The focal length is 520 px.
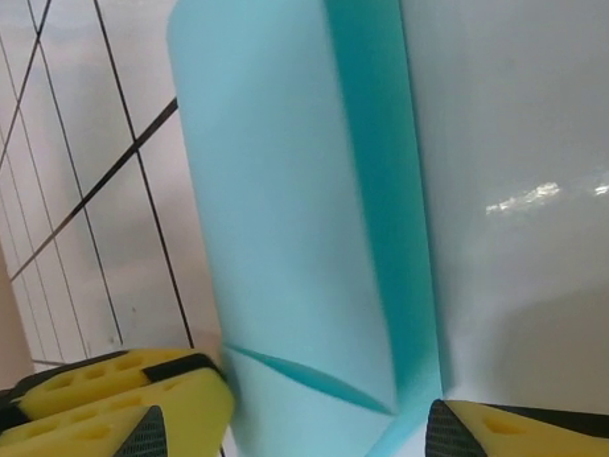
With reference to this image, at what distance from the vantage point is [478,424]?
7.8 cm

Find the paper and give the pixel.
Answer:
[286,180]

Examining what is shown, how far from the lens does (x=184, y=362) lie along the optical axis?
6.70 inches

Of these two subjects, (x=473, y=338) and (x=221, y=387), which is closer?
(x=473, y=338)

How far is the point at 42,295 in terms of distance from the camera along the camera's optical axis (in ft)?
1.51

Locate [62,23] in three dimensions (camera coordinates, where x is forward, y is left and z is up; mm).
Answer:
(255, 120, 102)

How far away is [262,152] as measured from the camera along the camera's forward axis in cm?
13.7

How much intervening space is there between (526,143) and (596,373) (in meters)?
0.04

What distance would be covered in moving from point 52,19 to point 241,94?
188 millimetres

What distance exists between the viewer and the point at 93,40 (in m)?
0.23

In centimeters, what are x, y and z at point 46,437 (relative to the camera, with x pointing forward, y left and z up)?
(7.4, 3.8, -3.1)

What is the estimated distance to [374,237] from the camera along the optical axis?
0.363ft

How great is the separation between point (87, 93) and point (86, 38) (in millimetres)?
26

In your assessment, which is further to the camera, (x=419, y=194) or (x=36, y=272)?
(x=36, y=272)

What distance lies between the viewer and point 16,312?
64.2cm

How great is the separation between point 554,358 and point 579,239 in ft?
0.07

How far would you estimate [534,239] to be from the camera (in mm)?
87

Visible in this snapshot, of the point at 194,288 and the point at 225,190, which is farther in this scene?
the point at 194,288
